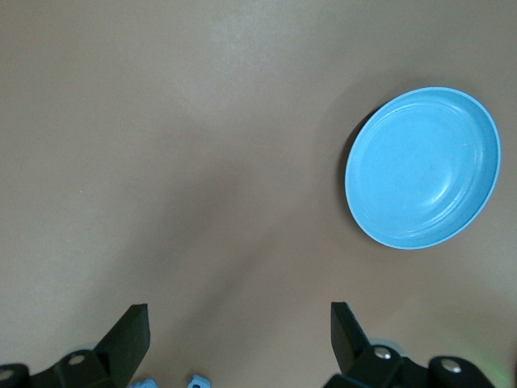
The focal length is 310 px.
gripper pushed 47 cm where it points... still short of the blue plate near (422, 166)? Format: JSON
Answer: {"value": false}
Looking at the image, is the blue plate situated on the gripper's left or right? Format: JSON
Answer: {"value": "right"}
